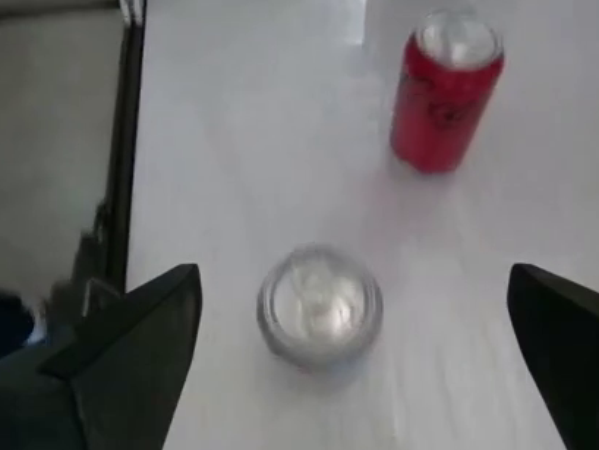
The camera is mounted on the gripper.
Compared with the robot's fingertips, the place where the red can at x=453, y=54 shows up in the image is higher.
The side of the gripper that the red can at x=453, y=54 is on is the right.
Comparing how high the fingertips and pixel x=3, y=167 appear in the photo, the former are lower.
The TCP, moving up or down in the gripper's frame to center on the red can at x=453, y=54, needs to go 0.044 m up.
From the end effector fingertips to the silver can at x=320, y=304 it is 0.131 m.
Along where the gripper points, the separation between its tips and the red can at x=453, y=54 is 0.214 m.
